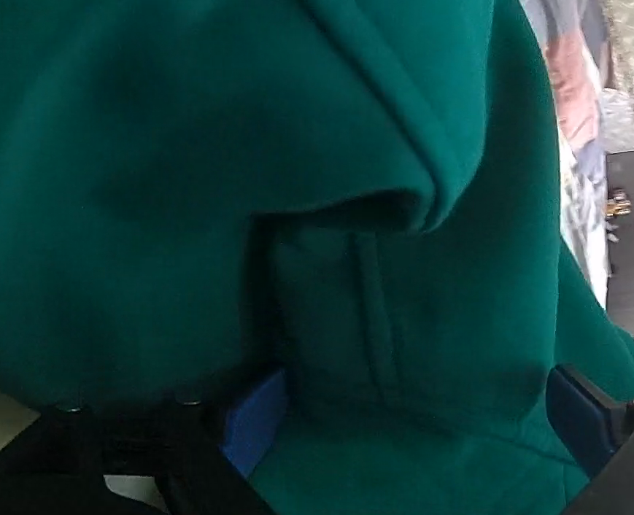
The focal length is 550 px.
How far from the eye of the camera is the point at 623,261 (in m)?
1.672

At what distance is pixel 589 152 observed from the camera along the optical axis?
97.2cm

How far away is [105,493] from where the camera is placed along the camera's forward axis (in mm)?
70

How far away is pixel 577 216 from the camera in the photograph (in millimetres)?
958

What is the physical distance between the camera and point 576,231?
935mm
